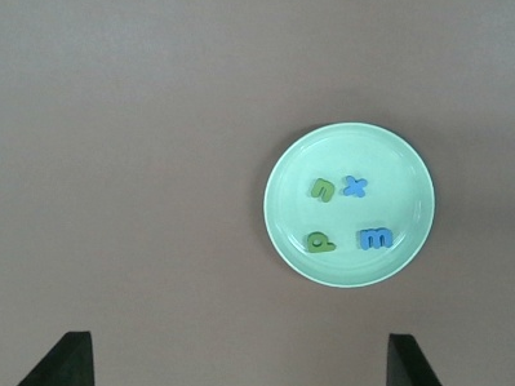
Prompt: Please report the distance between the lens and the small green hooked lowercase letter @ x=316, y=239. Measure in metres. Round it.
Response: 0.62

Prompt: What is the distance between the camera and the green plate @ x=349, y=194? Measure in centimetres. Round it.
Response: 61

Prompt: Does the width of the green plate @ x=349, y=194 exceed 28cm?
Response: No.

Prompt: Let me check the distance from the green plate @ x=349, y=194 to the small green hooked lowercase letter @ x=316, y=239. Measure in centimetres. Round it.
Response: 7

